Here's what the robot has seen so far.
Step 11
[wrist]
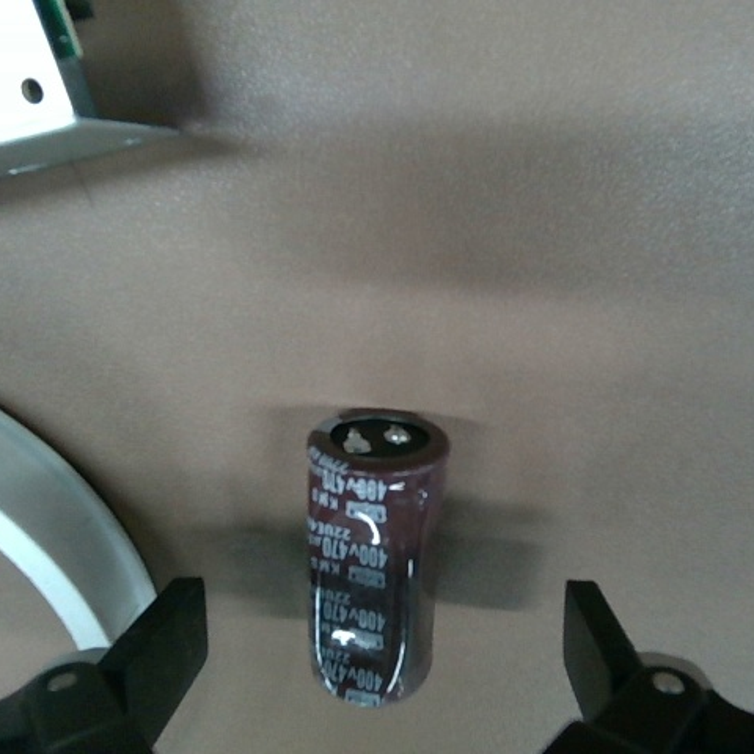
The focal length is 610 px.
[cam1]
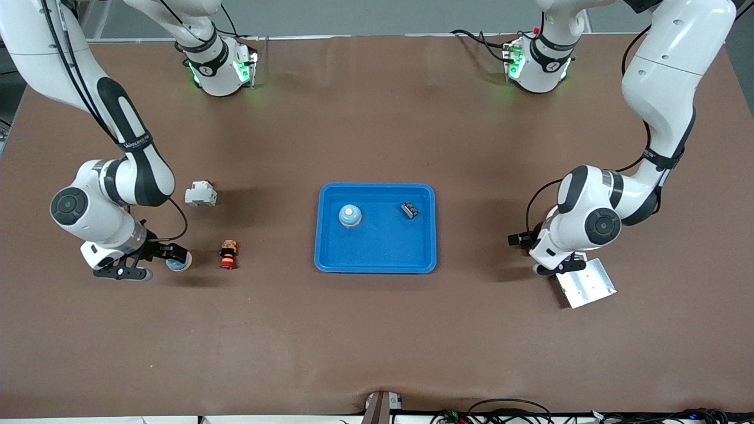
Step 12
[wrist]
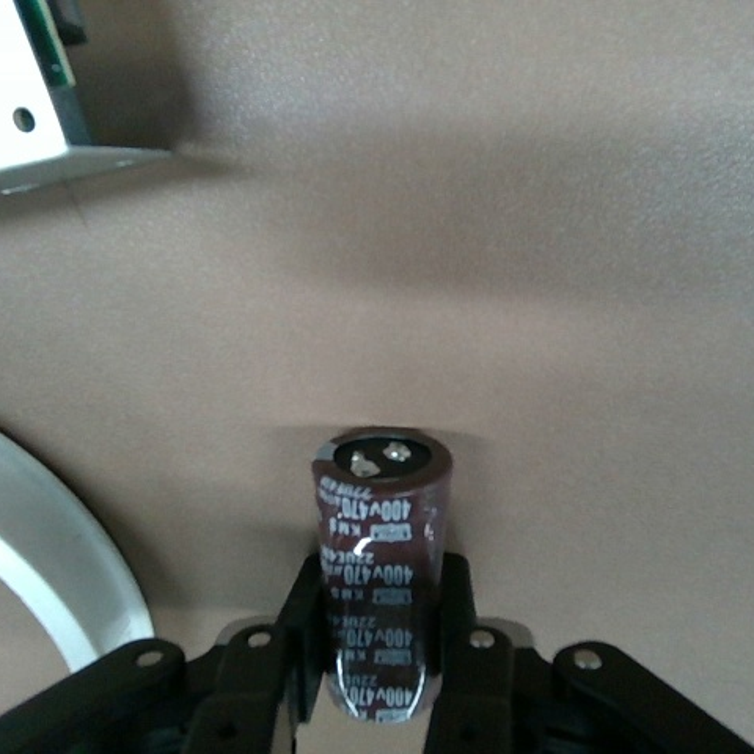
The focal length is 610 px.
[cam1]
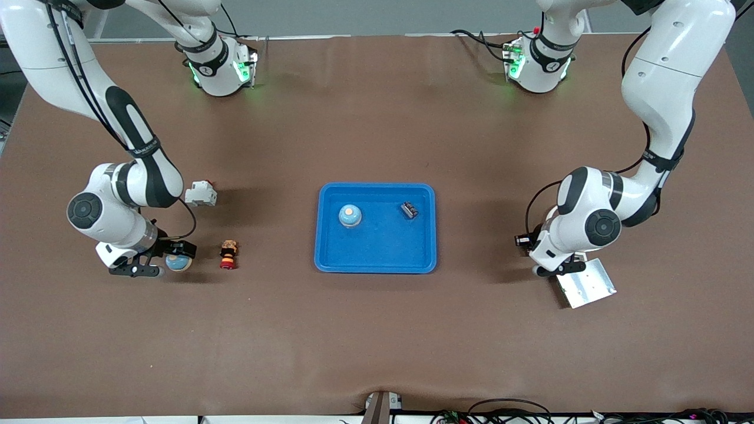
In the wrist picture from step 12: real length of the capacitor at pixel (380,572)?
65 mm

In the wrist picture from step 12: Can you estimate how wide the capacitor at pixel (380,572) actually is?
25 mm

